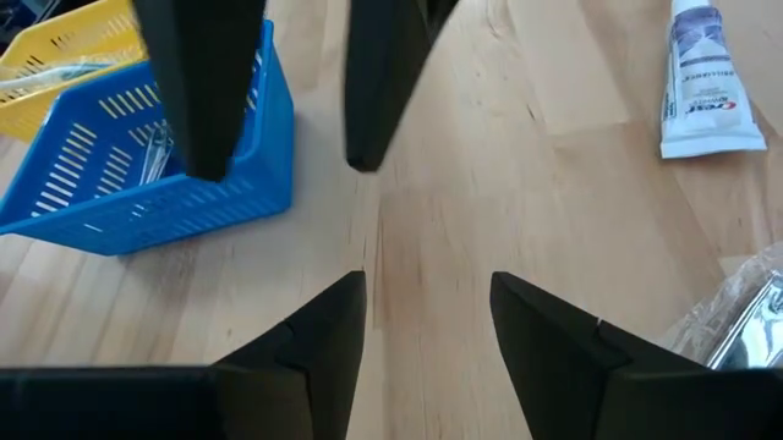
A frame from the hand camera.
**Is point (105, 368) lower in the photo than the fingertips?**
Yes.

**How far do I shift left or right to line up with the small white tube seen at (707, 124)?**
Looks like 129 mm to the right.

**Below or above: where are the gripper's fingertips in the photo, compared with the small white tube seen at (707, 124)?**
In the photo, the gripper's fingertips are below the small white tube seen at (707, 124).

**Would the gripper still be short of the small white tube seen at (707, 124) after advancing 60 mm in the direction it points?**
Yes.

